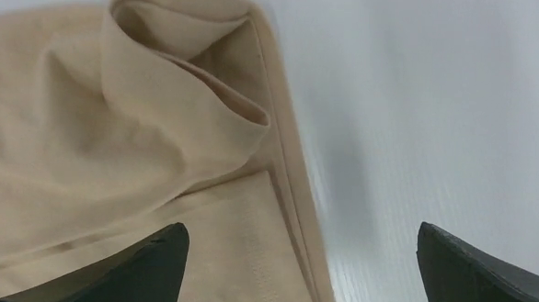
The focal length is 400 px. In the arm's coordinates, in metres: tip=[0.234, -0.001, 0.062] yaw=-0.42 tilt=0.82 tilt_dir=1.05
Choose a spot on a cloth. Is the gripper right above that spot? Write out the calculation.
Cloth: pixel (108, 125)
Where the gripper would land: (291, 212)
Gap right in the image ≈ -0.089 m
Gap up in the image ≈ 0.045 m
Image right, in the arm's axes = (cos(yaw), sin(yaw)) = (cos(-0.42), sin(-0.42)) = (0.913, -0.408)
Image up, in the arm's axes = (-sin(yaw), cos(yaw)) = (0.408, 0.913)
Move = gap right × image right + gap up × image up = -0.089 × (0.913, -0.408) + 0.045 × (0.408, 0.913) = (-0.063, 0.077) m
New position = tip + move = (0.234, -0.001) + (-0.063, 0.077) = (0.171, 0.076) m
Length of the move = √((-0.063)² + 0.077²) = 0.099 m
Lined up (within 0.02 m)? 0.099 ≥ 0.02, so no
